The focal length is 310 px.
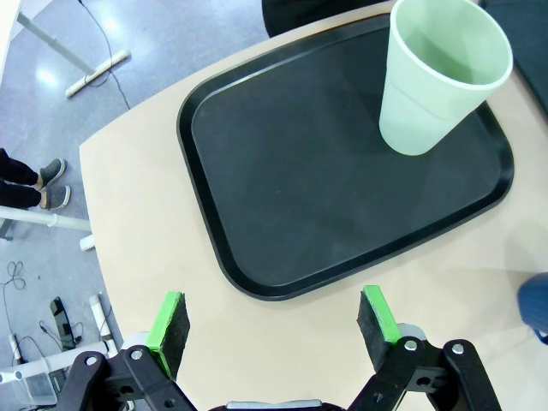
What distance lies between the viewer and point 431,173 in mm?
294

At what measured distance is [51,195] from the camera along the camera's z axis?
4.693 ft

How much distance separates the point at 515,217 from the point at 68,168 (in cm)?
189.7

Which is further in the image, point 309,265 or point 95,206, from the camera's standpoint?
point 95,206

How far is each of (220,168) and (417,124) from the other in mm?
208

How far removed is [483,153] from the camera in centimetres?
28.6

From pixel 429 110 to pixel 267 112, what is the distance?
0.190 metres

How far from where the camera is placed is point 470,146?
0.290m

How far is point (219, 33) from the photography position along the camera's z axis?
1.419 meters

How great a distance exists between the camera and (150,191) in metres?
0.353

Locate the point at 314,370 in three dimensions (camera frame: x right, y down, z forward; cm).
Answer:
(4.3, 16.4, 28.9)

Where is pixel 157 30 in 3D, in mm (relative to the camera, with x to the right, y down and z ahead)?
(-678, -1056, 1511)

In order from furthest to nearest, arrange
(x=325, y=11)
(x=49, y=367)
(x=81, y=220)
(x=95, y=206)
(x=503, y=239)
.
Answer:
(x=81, y=220) > (x=49, y=367) > (x=325, y=11) > (x=95, y=206) > (x=503, y=239)

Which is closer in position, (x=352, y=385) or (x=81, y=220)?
(x=352, y=385)

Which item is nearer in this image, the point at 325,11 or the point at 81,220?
the point at 325,11

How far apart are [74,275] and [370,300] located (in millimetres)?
1678

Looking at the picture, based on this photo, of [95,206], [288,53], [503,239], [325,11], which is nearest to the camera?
[503,239]

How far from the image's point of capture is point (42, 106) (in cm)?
164.6

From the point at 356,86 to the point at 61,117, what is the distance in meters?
1.948

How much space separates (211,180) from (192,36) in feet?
4.862

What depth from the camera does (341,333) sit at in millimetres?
291

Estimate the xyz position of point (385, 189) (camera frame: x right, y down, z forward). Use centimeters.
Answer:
(11.4, -2.2, 30.1)

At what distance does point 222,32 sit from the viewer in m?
1.417
